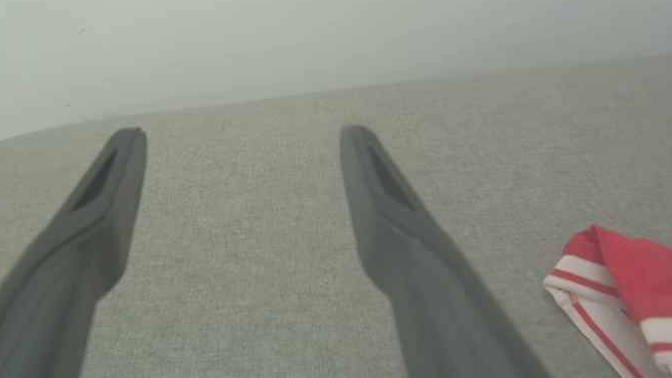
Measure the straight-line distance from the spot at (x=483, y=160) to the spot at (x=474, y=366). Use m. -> The spot at (x=483, y=160) and the spot at (x=474, y=366) sit about 0.303 m from each other.
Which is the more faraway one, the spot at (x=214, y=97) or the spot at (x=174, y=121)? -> From the camera's viewpoint, the farther of the spot at (x=214, y=97) and the spot at (x=174, y=121) is the spot at (x=214, y=97).
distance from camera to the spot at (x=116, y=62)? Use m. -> Relative to the camera, the spot at (x=116, y=62) sits at a depth of 0.663 m.
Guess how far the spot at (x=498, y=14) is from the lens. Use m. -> The spot at (x=498, y=14) is at a depth of 0.645 m.
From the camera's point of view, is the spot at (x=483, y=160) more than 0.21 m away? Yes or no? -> yes
